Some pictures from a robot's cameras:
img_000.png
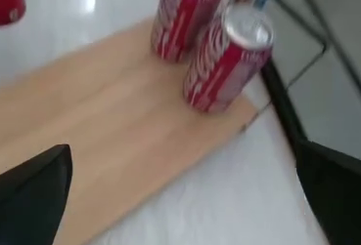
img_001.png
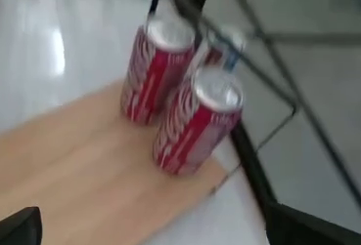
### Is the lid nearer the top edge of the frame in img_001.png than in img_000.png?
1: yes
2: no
2

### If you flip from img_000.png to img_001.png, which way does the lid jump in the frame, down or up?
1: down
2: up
1

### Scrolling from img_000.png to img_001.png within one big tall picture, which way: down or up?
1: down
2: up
2

